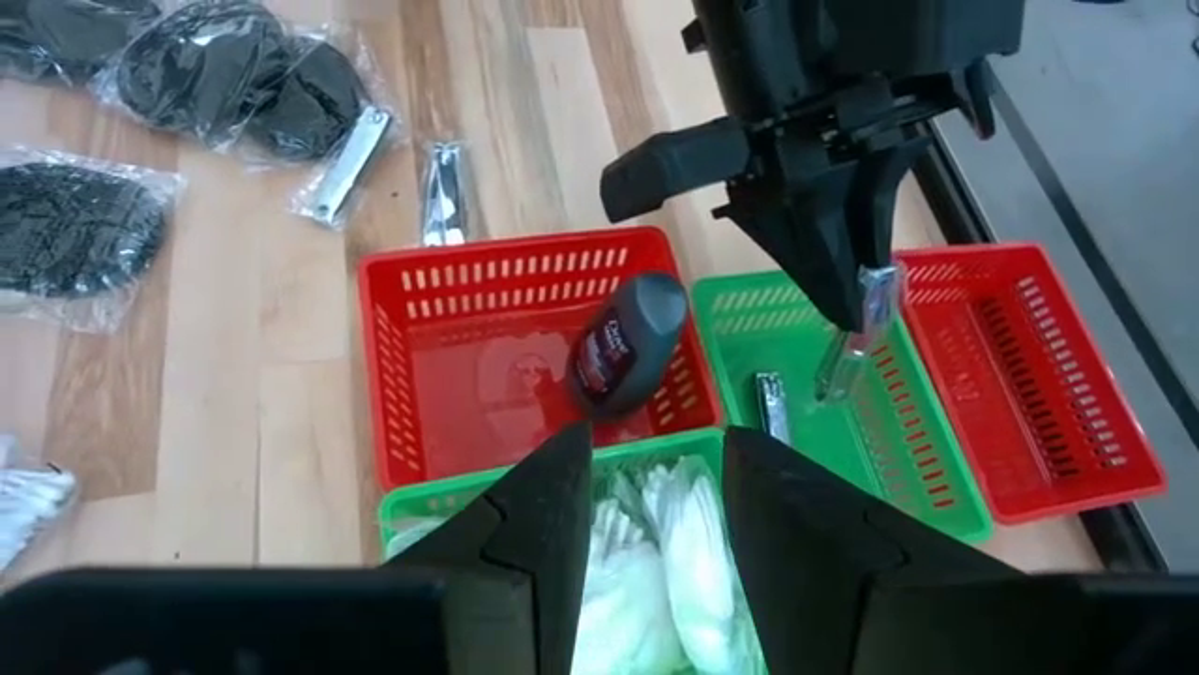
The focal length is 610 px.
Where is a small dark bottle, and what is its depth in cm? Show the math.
Pixel: (622, 349)
Edge pixels: (592, 321), (665, 370)
Size in the image = √((665 - 592)² + (370 - 321)²) = 88 px
Actual size ≈ 3.8 cm
Distance from the camera = focal length · actual size / size in the image = 610 · 3.8 / 88 = 26.3 cm
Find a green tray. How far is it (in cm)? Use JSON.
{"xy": [881, 439], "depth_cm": 33.8}
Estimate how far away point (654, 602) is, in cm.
25.7
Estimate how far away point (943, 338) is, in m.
0.390
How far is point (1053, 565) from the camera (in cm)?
34.3
